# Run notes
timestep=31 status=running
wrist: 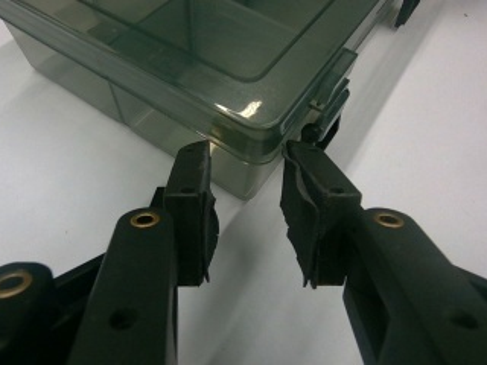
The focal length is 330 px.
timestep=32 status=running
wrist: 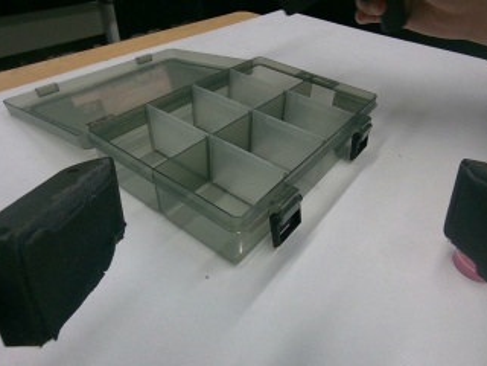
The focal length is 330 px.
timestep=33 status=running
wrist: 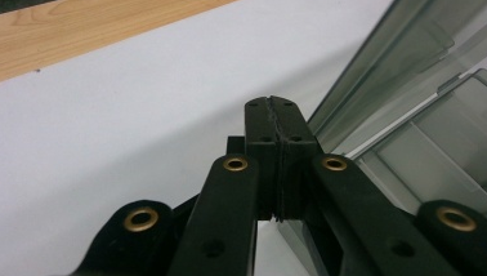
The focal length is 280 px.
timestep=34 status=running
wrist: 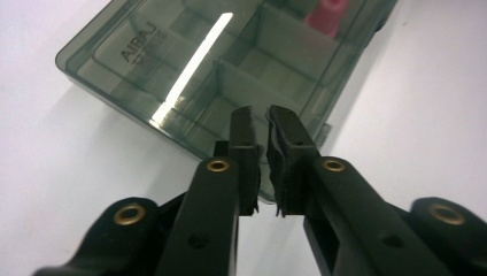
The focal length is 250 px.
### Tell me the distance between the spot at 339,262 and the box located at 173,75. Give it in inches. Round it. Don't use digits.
four inches

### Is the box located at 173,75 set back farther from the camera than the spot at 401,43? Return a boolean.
false

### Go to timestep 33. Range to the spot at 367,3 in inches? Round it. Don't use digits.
twelve inches

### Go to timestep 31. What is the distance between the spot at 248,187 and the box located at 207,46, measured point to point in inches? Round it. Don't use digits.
two inches

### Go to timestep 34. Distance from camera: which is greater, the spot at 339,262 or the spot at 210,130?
the spot at 210,130

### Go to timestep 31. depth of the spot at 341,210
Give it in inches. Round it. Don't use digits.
three inches

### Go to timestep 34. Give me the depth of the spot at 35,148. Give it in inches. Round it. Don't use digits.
six inches

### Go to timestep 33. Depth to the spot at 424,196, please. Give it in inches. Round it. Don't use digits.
seven inches

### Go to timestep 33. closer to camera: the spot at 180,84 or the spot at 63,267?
the spot at 63,267

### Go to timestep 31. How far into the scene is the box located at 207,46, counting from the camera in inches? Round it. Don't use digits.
four inches

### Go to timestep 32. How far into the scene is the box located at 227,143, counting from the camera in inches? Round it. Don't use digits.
eight inches

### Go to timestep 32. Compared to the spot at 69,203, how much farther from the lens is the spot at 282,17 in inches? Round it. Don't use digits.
twenty-two inches

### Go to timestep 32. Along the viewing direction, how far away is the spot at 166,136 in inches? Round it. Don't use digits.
ten inches

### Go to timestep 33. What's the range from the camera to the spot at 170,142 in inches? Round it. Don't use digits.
seven inches

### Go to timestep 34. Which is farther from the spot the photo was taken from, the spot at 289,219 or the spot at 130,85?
the spot at 289,219

